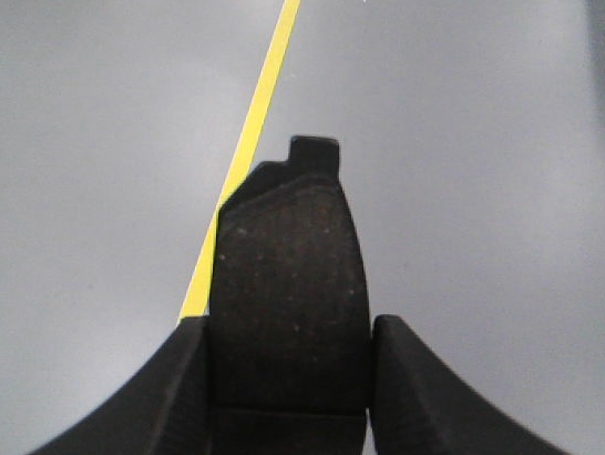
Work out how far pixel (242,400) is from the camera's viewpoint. 0.12 metres or so.
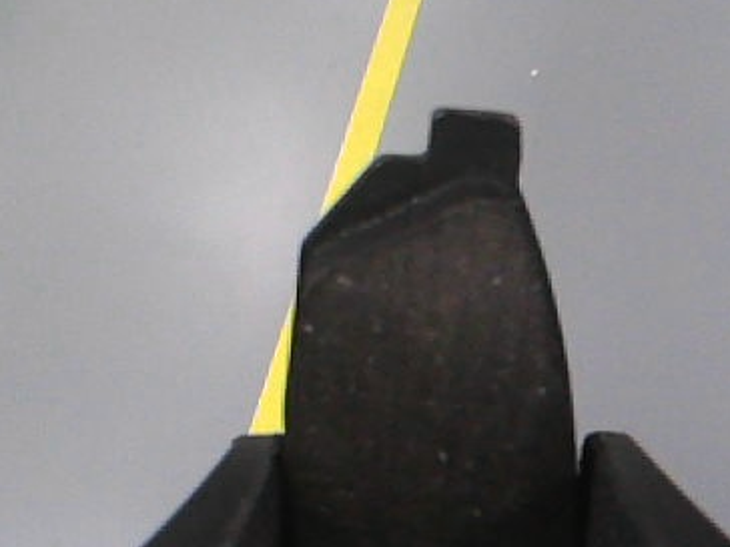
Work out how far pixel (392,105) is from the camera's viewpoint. 1.54 metres or so.
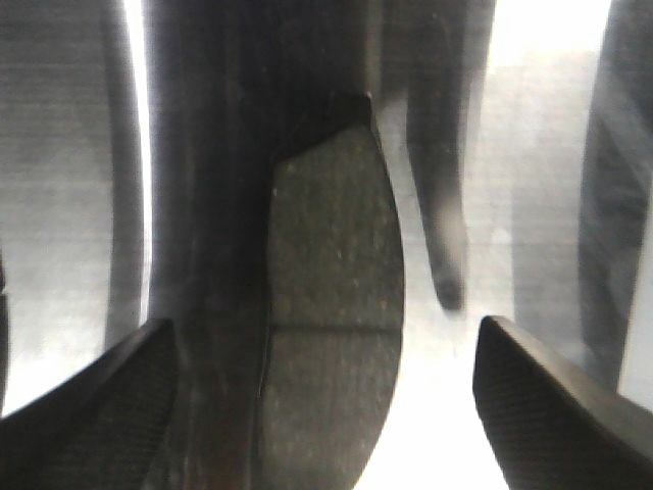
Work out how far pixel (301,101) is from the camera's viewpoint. 0.14 metres or so.
